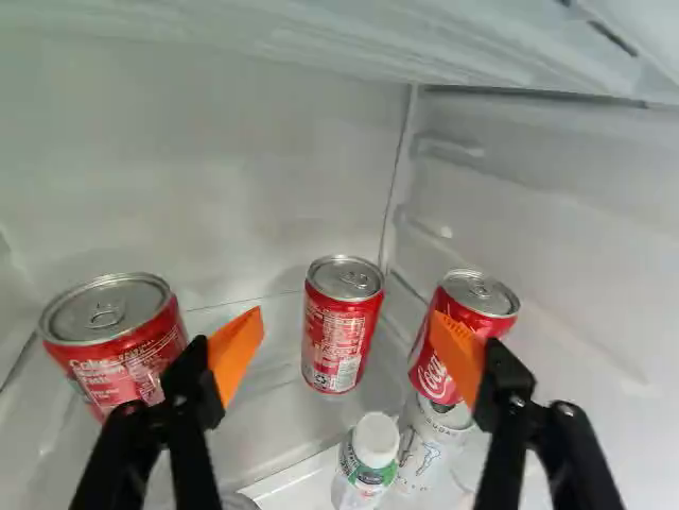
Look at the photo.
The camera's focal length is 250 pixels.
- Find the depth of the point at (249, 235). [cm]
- about 32.6cm
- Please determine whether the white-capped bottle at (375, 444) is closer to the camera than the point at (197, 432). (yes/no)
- no
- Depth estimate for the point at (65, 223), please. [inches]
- about 10.9in
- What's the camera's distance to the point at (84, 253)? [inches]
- about 10.9in
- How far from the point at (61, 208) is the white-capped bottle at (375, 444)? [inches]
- about 16.0in
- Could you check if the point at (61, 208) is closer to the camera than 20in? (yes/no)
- yes
